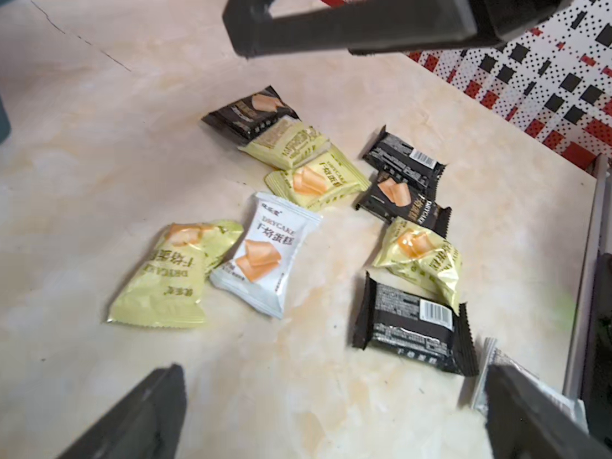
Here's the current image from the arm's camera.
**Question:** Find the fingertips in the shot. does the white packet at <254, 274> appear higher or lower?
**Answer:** In the shot, the white packet at <254, 274> appears higher than the fingertips.

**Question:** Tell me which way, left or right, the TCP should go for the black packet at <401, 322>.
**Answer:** The black packet at <401, 322>? right.

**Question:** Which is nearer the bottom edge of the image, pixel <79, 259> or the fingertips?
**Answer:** The fingertips are nearer the bottom of the image than pixel <79, 259>.

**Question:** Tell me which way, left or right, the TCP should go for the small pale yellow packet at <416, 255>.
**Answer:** The small pale yellow packet at <416, 255>? right.

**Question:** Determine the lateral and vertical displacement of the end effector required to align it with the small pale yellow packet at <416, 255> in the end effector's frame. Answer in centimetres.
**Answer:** Shift 6.7 centimetres right and 9.7 centimetres down.

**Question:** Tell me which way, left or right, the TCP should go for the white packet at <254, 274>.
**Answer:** The white packet at <254, 274>? left.

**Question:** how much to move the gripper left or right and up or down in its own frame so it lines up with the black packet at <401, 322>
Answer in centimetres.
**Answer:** The gripper should go 4.9 centimetres right and 11.7 centimetres down.

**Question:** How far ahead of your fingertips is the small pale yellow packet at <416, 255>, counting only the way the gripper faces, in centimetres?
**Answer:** 17.2 centimetres forward.

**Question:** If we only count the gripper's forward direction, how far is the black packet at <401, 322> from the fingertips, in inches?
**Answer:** Close to 5.0 inches.

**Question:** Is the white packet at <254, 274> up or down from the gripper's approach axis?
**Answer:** Shift down.

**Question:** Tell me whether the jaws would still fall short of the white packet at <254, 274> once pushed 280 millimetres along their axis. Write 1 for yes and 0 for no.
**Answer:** 0

